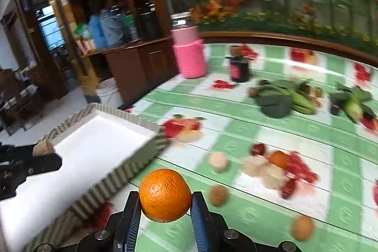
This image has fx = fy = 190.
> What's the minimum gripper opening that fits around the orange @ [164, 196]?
About 3.1 centimeters
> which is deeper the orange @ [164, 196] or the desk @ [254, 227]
The desk
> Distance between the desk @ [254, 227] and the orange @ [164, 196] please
About 14.2 centimeters
